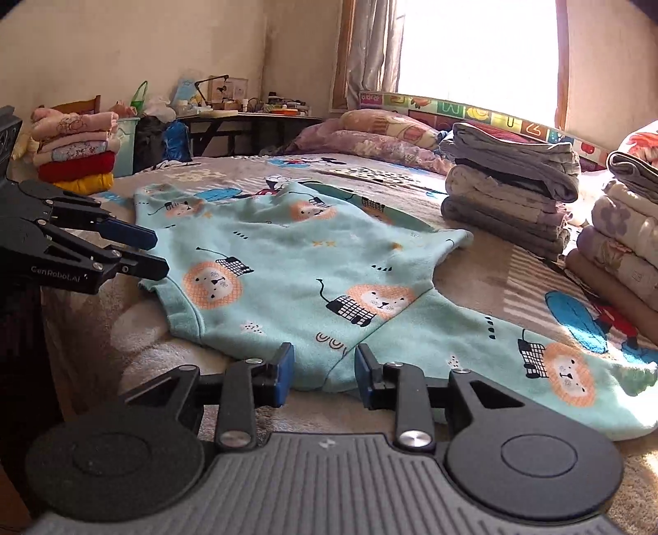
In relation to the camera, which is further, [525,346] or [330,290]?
[330,290]

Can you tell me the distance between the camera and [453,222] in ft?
1.745

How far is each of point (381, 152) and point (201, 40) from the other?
63.64 inches

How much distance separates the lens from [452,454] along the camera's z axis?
5.0 cm

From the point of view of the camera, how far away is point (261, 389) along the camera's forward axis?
95 mm

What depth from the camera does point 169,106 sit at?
146.7 cm

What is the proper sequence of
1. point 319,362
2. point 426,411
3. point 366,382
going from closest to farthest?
point 426,411
point 366,382
point 319,362

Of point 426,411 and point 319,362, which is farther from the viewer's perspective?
point 319,362

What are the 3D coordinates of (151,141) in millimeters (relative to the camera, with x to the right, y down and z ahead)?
(-857, -672, 1232)

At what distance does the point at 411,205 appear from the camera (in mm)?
607

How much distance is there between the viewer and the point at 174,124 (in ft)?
4.311

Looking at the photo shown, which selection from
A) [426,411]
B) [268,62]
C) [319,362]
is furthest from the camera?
[268,62]

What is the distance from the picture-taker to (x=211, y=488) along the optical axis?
0.040m

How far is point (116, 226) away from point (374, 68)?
1947mm

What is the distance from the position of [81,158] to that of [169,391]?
0.713 metres

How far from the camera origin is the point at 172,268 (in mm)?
270

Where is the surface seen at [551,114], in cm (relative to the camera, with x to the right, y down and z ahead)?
(130.7, -94.0, 121.4)

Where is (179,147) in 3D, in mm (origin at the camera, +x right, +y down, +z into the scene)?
(-784, -698, 1412)

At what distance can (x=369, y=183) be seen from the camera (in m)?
0.792

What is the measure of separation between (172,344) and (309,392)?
0.346 ft

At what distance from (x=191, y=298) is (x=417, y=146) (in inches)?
56.24

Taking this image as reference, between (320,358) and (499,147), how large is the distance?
502mm

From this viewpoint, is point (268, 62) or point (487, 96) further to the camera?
point (268, 62)
